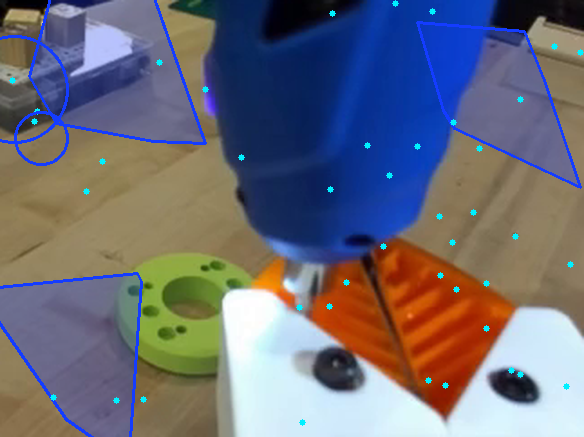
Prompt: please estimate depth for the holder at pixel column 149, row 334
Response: approx. 0.355 m

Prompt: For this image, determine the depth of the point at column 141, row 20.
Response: approx. 0.797 m

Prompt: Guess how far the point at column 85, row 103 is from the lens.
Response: approx. 0.598 m

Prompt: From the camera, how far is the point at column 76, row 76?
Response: approx. 0.579 m

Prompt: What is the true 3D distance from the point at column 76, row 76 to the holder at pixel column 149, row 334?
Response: approx. 0.319 m

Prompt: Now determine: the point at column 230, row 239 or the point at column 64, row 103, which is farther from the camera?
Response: the point at column 64, row 103

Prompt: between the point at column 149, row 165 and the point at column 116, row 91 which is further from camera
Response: the point at column 116, row 91

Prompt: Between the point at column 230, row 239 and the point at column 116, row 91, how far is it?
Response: approx. 0.248 m

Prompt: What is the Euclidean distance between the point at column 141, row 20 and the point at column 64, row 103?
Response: approx. 0.267 m

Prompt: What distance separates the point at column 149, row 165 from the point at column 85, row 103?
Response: approx. 0.119 m

